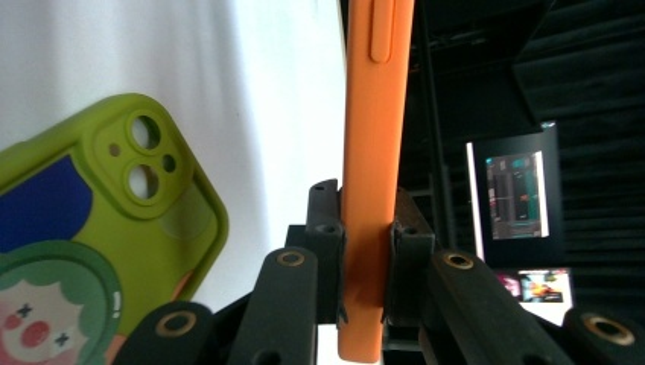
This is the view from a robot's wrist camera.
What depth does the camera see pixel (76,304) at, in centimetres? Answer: 9.3 cm.
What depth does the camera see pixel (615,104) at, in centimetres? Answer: 142.2 cm.
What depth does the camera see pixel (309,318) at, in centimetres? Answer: 5.2 cm.
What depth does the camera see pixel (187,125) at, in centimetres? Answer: 15.6 cm.
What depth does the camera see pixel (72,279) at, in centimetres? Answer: 9.3 cm.
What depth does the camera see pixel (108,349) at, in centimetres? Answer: 10.0 cm.
